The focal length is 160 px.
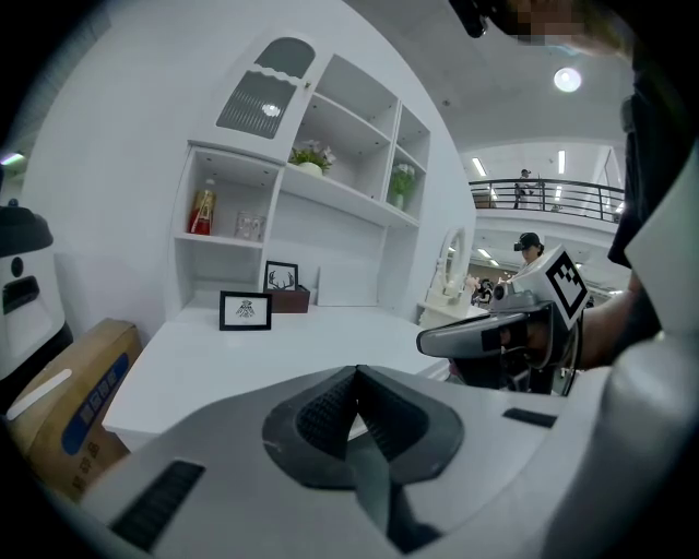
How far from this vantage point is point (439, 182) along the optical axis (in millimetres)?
1175

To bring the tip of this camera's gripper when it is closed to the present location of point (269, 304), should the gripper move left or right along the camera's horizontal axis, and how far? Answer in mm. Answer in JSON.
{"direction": "left", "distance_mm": 265}

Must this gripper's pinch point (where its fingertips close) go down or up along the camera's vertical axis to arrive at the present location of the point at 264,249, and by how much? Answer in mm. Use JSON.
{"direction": "up", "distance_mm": 152}

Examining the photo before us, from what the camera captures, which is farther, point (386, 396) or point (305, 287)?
point (305, 287)

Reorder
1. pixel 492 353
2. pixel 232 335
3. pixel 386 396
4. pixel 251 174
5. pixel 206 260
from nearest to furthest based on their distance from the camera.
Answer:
pixel 386 396, pixel 492 353, pixel 232 335, pixel 251 174, pixel 206 260

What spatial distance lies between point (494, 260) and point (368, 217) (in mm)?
5365

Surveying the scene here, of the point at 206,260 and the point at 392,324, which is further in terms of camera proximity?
the point at 392,324

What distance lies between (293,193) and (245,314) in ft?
1.83

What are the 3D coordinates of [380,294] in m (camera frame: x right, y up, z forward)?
(0.180, -0.077, 1.033)

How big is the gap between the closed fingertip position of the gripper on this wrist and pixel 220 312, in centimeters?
47.5

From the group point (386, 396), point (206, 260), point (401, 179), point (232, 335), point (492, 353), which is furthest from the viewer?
point (401, 179)

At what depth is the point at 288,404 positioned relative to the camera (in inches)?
2.31

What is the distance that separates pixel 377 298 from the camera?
105.0cm

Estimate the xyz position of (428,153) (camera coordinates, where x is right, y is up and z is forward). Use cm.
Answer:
(43.8, 74.2, 75.4)

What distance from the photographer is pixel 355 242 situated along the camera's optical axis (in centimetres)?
92.0

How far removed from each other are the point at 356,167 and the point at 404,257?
0.57m

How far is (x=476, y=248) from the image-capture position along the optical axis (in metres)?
4.21

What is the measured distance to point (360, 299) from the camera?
0.97 meters

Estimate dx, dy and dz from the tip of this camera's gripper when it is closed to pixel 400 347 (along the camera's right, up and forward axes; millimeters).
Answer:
(160, -177, 433)

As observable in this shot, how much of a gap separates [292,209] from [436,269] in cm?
133.6

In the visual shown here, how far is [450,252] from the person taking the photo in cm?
172.0

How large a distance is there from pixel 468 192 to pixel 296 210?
81.65 inches

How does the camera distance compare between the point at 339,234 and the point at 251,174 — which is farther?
the point at 339,234

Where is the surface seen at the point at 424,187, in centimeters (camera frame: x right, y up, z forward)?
(39.2, 51.9, 78.4)

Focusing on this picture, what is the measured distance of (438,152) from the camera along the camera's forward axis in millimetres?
1073

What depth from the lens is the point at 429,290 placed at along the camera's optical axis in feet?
4.78

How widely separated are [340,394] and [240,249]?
2.390 ft
